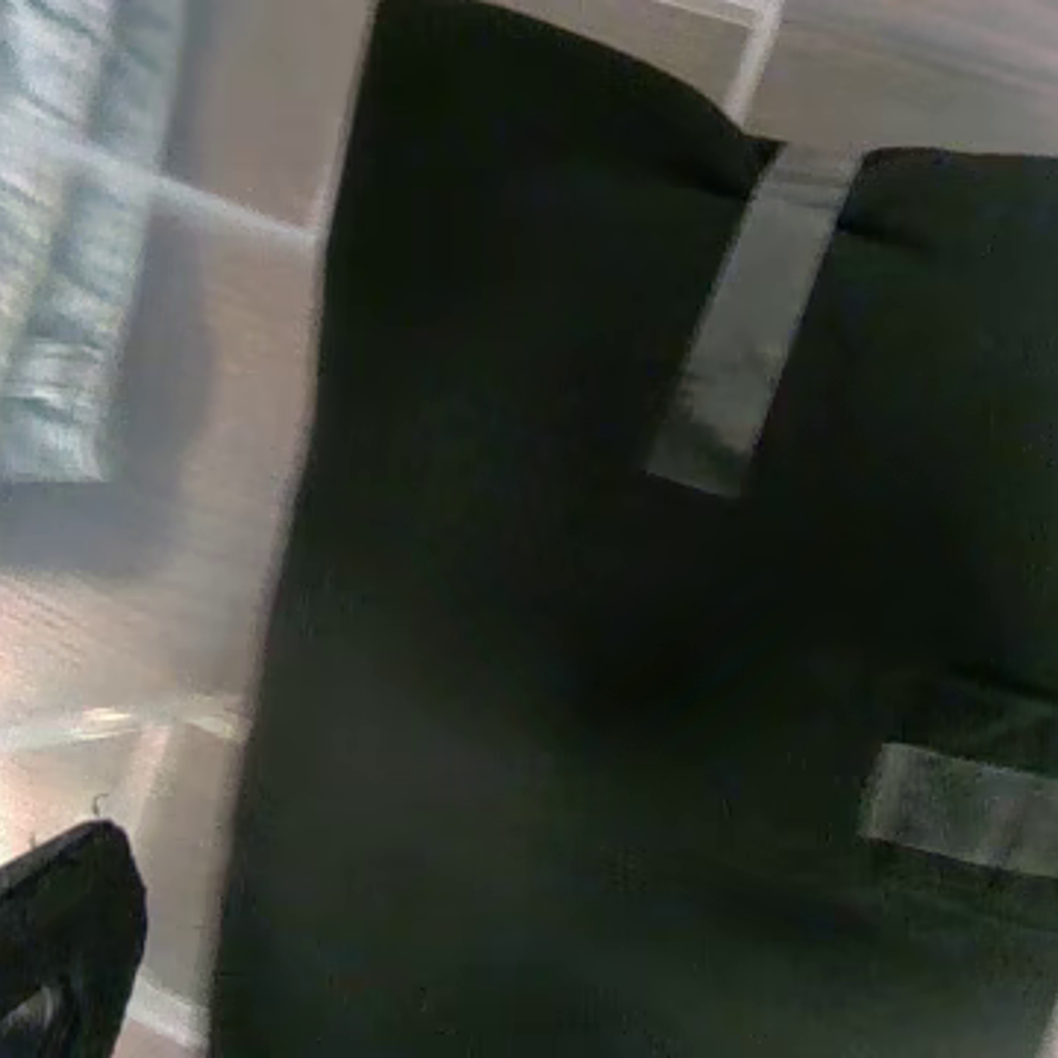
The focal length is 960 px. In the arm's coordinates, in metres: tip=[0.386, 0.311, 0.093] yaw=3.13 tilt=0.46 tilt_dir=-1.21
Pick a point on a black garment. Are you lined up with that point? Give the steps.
Black garment: pixel (603, 662)
Where the gripper would land: (632, 793)
Offset right in the image: about -0.004 m
Offset up in the image: about 0.017 m
Image right, in the arm's axes = (cos(yaw), sin(yaw)) = (cos(3.13), sin(3.13)) = (-1.000, 0.012)
Image up, in the arm's axes = (-sin(yaw), cos(yaw)) = (-0.012, -1.000)
Move = offset right * image right + offset up * image up = -0.004 * (-1.000, 0.012) + 0.017 * (-0.012, -1.000) = (0.004, -0.017) m
New position = tip + move = (0.386, 0.311) + (0.004, -0.017) = (0.390, 0.294) m
Distance to move = sqrt(0.004^2 + (-0.017)^2) = 0.017 m
Lined up (within 0.02 m)? 0.017 < 0.02, so yes
